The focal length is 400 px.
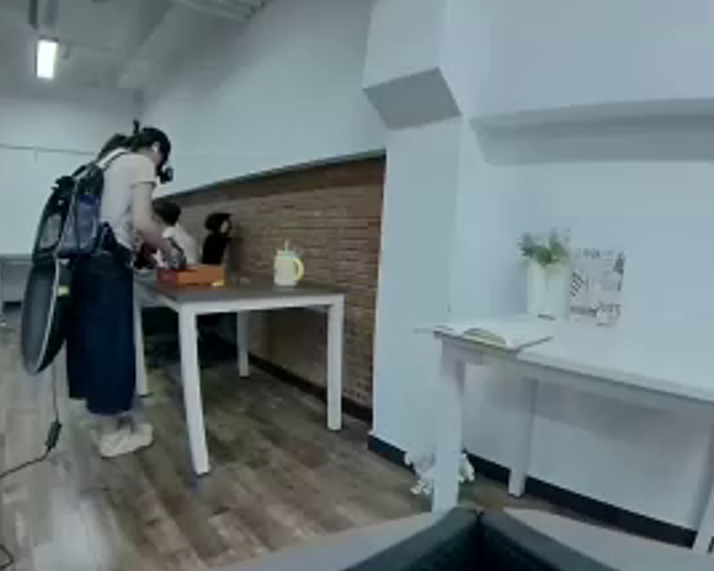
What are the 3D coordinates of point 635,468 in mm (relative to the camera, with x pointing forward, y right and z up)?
(1087, 941, -648)

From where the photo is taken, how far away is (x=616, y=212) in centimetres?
116.7

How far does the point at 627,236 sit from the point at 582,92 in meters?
0.511

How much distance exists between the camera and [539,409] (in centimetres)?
138.4

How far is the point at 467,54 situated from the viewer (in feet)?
4.629

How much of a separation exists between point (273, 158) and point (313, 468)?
1912 mm

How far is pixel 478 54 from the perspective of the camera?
4.680 feet

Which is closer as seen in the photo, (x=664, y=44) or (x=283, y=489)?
(x=664, y=44)

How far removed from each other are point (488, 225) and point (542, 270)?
0.354 m

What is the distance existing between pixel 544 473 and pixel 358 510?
29.50 inches

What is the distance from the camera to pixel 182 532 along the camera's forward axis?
129.2cm

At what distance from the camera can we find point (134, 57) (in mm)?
4528

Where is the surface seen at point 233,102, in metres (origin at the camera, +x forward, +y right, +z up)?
(3.206, -1.033, 1.448)

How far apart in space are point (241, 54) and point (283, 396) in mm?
2675

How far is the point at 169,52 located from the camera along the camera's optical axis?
4360 mm

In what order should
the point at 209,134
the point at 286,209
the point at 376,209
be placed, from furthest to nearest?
the point at 209,134
the point at 286,209
the point at 376,209

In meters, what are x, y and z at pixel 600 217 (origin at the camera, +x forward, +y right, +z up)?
(1.211, 0.826, 0.253)

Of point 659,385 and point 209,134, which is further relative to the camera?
point 209,134

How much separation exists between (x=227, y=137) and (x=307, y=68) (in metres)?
1.119

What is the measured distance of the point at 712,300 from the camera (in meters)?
0.919

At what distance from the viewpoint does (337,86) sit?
2173 mm

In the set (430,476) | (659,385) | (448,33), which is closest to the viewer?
(659,385)
